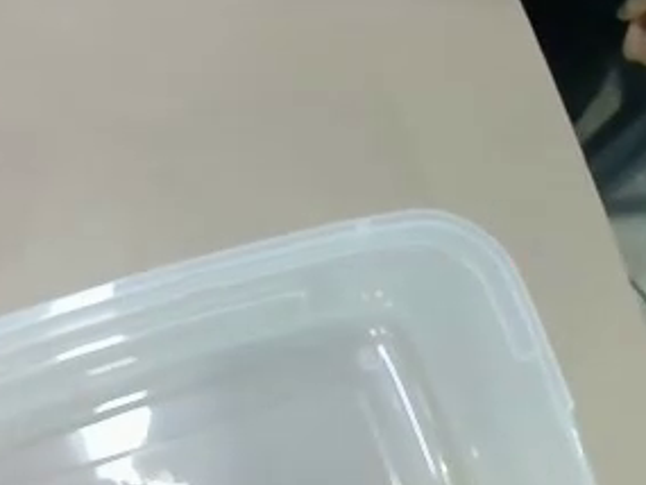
The Euclidean distance from the tub located at (132, 291) to pixel (89, 193) measures 12.6 centimetres.
The range offset of pixel (465, 350) beyond the tub located at (132, 291) is 5.7 centimetres.
In the comparison between pixel (341, 445) and pixel (157, 279), the closer to the camera is pixel (157, 279).
